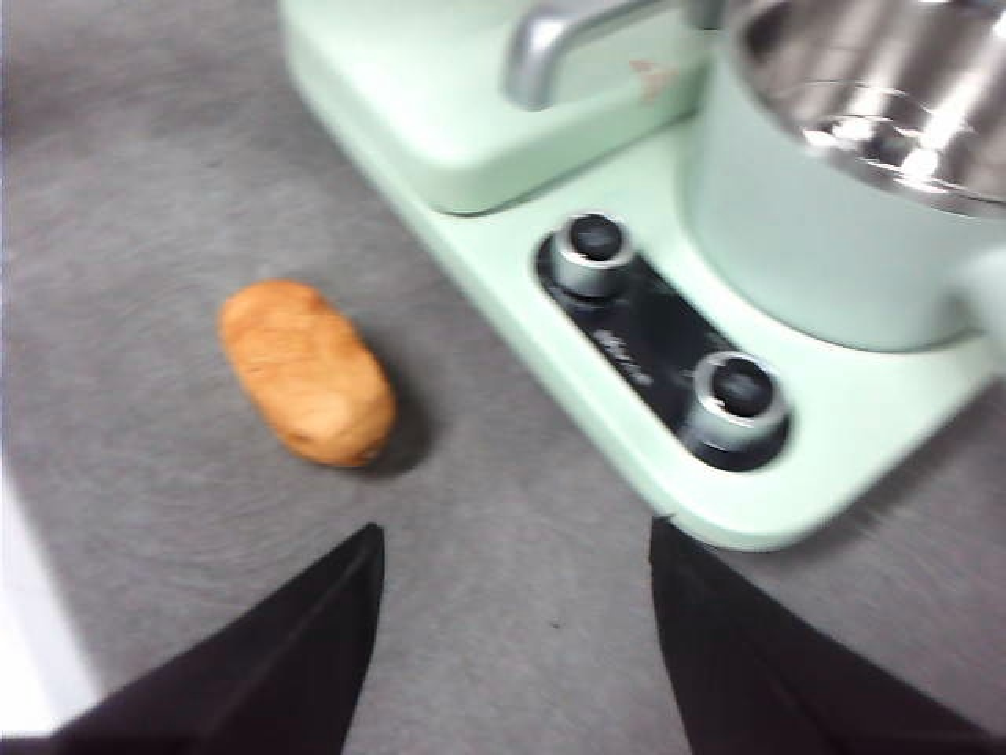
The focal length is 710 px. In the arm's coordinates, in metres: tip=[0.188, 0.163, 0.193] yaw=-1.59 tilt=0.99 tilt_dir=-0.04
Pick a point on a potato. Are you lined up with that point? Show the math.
Potato: pixel (316, 384)
Spot straight below the gripper: (499, 724)
Offset right in the image ≈ -0.077 m
Offset up in the image ≈ 0.115 m
Image right, in the arm's axes = (cos(yaw), sin(yaw)) = (cos(-1.59), sin(-1.59)) = (-0.019, -1.000)
Image up, in the arm's axes = (-sin(yaw), cos(yaw)) = (1.000, -0.019)
Move = offset right × image right + offset up × image up = -0.077 × (-0.019, -1.000) + 0.115 × (1.000, -0.019) = (0.116, 0.075) m
Goal = tip + move = (0.188, 0.163) + (0.116, 0.075) = (0.304, 0.238) m
Distance to move = √(0.116² + 0.075²) = 0.138 m
Lined up (within 0.02 m)? 0.138 ≥ 0.02, so no
